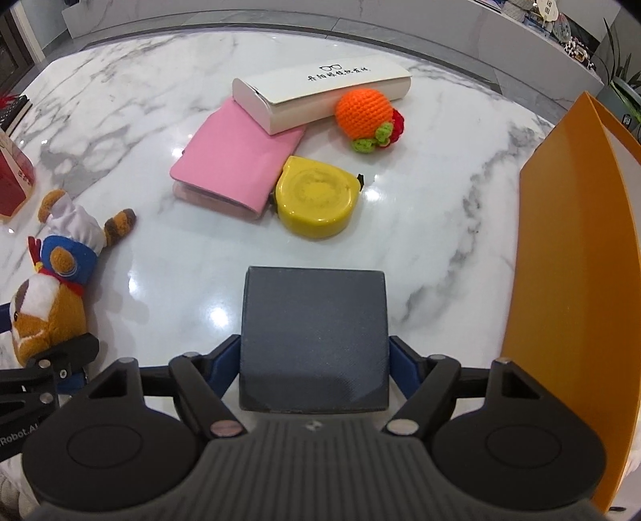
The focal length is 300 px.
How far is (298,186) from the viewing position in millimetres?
182

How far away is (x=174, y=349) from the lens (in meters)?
0.162

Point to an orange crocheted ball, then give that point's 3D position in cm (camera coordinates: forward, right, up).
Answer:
(363, 108), at (18.2, 3.2, 11.0)

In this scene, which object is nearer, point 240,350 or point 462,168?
point 240,350

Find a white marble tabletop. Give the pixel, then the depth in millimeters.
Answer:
[441, 224], 203 millimeters

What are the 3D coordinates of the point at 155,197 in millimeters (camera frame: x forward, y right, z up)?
(197, -120, 55)

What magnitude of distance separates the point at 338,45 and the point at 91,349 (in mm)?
382

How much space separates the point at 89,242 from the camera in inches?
5.92

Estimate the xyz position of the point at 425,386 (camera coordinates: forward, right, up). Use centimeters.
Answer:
(7.5, 3.0, -3.2)

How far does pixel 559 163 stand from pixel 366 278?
183mm

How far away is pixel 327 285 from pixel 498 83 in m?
1.432

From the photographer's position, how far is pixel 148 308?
0.556ft

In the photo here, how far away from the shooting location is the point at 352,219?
0.199m

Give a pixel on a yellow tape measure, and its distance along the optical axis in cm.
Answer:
(317, 200), 17.9 cm

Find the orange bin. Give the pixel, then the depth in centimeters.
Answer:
(569,260), 12.8 centimeters

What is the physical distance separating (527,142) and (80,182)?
45.3 centimetres

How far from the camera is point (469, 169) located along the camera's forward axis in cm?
22.5

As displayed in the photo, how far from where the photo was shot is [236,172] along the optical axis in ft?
0.590

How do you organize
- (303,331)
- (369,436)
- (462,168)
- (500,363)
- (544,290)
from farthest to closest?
1. (462,168)
2. (544,290)
3. (303,331)
4. (500,363)
5. (369,436)

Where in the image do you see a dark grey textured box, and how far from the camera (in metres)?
[315, 332], 0.121 metres

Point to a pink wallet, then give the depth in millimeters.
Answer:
(236, 164), 182 millimeters

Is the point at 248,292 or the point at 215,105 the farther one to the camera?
the point at 215,105

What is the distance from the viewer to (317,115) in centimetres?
20.0
